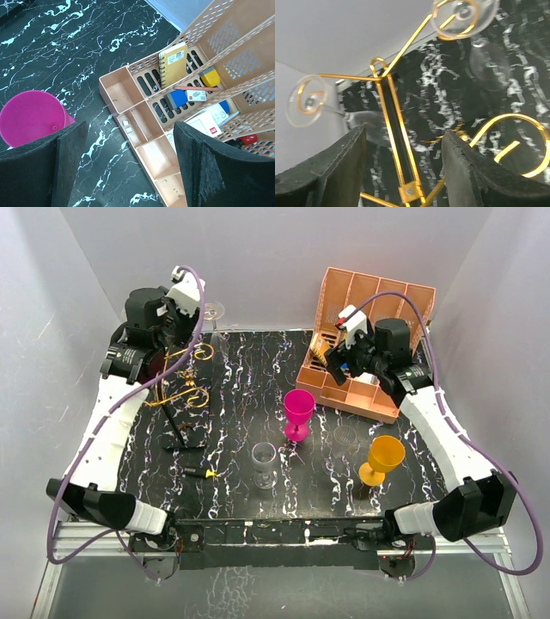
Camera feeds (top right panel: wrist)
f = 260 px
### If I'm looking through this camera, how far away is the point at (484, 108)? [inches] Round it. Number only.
20

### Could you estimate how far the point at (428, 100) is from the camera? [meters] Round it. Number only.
0.58

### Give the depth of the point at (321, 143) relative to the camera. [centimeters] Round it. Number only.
61

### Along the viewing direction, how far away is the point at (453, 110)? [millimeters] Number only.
548

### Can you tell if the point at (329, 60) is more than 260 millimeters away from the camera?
yes

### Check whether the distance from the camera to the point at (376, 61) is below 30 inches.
yes

